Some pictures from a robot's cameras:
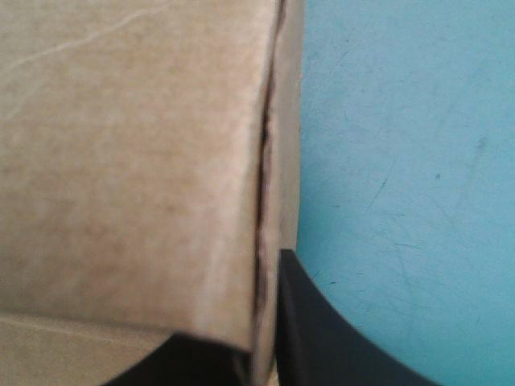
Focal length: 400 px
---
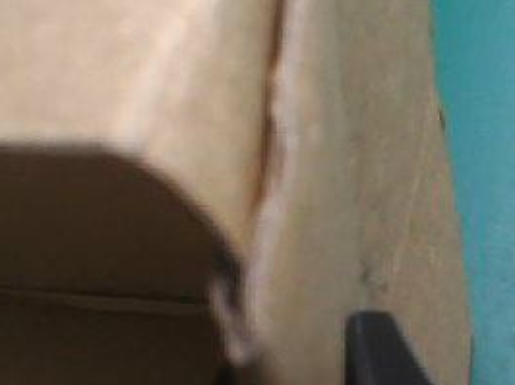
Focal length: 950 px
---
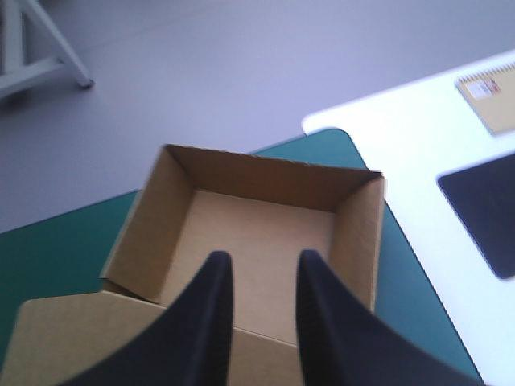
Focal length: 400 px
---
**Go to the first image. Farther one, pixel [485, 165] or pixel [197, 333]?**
pixel [485, 165]

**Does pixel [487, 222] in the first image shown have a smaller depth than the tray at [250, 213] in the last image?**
yes

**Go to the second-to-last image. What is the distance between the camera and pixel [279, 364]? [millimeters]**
80 millimeters

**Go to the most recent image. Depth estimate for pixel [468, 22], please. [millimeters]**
710 millimeters

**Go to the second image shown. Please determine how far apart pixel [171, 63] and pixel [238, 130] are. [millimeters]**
9 millimeters

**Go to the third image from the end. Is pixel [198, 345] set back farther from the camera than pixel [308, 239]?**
no

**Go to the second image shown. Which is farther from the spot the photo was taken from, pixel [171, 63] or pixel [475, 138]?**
pixel [475, 138]

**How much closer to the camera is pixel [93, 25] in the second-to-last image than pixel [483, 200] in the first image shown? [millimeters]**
200 millimeters

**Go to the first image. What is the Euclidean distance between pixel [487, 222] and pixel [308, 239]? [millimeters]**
124 millimeters

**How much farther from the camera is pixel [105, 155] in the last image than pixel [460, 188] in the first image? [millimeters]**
416 millimeters

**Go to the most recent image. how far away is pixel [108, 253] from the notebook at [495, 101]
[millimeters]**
604 millimeters

